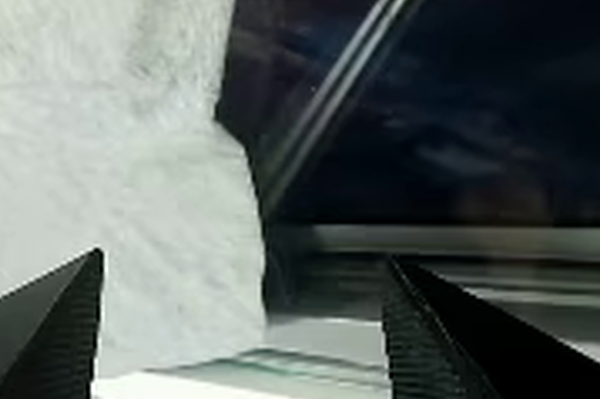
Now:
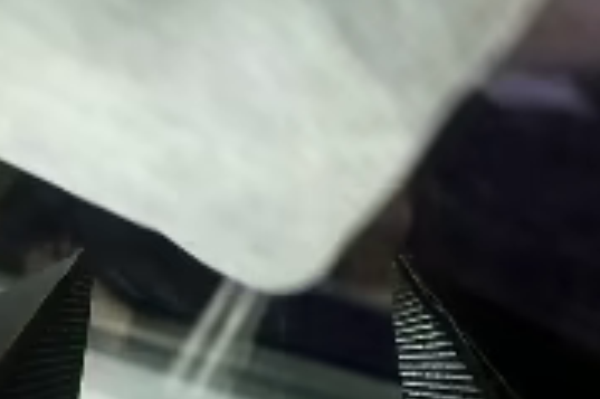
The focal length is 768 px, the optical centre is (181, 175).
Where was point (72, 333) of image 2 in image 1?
on the gripper
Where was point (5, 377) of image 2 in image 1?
on the gripper
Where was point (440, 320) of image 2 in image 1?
on the gripper
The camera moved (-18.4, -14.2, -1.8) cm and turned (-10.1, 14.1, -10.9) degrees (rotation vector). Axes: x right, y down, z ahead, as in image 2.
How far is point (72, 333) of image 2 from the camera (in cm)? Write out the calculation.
Same point in image 1: it moves with the camera, so can't triangulate
Depth by eye ~ 17.4 cm
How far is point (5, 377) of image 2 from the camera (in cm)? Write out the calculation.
Same point in image 1: it moves with the camera, so can't triangulate
Depth by eye ~ 13.6 cm
